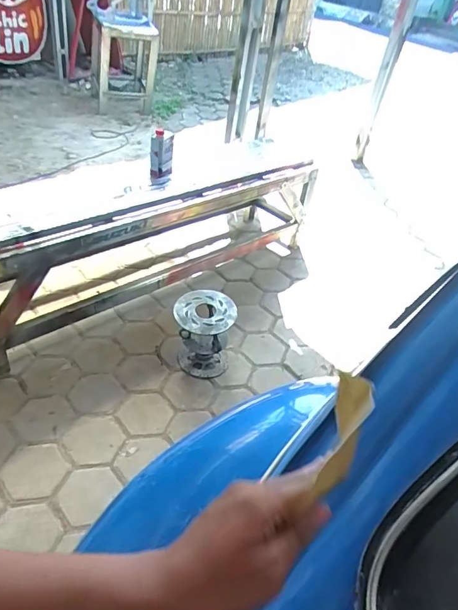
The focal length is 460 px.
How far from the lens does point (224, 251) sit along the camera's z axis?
7.582 feet

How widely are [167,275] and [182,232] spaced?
27.45 inches

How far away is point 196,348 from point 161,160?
84.0 cm

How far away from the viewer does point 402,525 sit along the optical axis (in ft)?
1.210

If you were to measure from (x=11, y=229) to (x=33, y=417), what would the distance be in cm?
65.5

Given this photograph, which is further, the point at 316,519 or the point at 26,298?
the point at 26,298

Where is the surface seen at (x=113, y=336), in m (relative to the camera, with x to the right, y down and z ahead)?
(-0.494, 0.133, 1.937)

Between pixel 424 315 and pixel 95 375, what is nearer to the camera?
pixel 424 315

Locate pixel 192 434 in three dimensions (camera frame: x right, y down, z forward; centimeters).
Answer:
(-6.2, 22.0, 77.0)

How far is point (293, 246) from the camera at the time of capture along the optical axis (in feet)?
8.974

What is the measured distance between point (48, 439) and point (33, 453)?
61 millimetres

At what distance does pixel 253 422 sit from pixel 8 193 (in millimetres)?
1391

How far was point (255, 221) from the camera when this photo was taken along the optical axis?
2.933 metres

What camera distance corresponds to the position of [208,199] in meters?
2.021

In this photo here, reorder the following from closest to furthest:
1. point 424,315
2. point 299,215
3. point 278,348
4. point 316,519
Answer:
point 316,519 < point 424,315 < point 278,348 < point 299,215

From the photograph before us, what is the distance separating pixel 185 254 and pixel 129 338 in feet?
2.221

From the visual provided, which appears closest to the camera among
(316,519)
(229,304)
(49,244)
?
(316,519)

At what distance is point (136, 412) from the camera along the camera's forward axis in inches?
65.43

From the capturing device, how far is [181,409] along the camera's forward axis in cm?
167.3

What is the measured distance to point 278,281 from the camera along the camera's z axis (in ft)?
7.721

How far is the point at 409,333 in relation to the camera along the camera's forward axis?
0.522 m

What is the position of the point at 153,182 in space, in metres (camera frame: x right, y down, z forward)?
(-0.331, -0.536, 1.981)

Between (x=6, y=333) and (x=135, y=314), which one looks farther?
(x=135, y=314)
